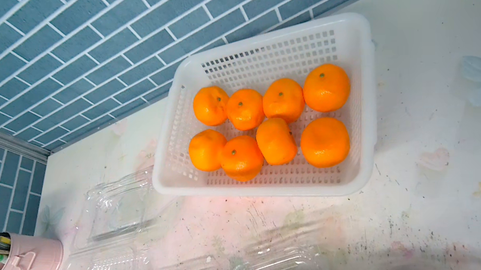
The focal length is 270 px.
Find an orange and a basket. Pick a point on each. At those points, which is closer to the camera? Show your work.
Orange: at (325, 143), depth ≈ 39.4 cm
Basket: at (286, 52), depth ≈ 46.7 cm
Compare the depths: 39.4 < 46.7
Closer to the camera: orange
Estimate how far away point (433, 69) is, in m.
0.42
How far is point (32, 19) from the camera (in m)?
0.52
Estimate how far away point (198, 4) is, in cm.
53.3
